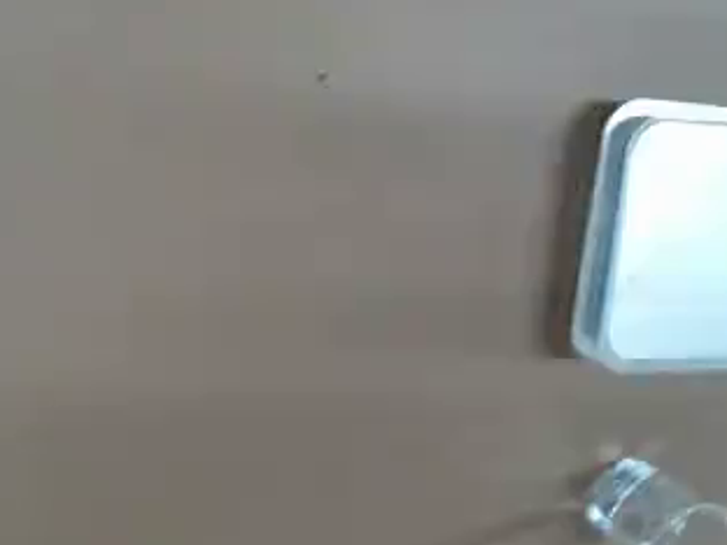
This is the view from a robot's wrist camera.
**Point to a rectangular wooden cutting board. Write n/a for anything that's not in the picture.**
n/a

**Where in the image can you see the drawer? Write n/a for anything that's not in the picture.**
n/a

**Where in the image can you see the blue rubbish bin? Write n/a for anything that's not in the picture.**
n/a

